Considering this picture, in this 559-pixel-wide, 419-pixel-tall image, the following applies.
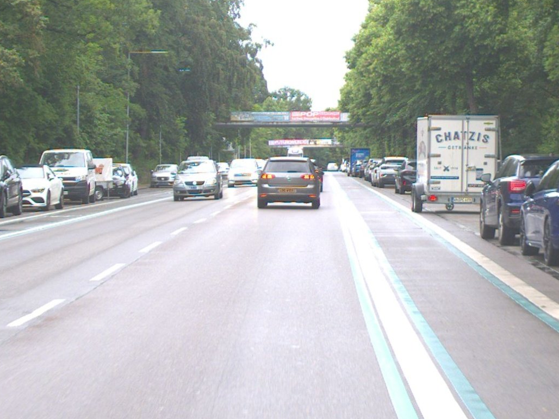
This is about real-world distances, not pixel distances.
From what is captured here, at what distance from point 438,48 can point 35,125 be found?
17297mm

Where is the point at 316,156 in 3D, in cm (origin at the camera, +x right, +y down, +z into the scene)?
(103, -146, 5142)

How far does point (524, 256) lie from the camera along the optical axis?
85.5 ft

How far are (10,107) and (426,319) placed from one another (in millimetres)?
52826

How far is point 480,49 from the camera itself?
3088 inches

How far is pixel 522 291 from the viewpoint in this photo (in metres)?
19.8

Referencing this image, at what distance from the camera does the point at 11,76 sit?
6347 cm

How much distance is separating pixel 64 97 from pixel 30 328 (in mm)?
62052

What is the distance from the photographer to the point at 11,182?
49.2 m

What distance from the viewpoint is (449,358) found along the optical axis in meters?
13.5

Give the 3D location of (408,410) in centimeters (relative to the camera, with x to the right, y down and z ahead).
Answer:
(75, 116, 1087)

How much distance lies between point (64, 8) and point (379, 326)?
5945 cm

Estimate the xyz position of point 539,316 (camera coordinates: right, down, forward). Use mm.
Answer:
(2381, 969, 17075)

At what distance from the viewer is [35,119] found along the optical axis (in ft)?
250

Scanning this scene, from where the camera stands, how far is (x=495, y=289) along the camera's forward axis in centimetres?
1988

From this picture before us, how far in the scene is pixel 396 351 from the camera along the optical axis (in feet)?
45.6
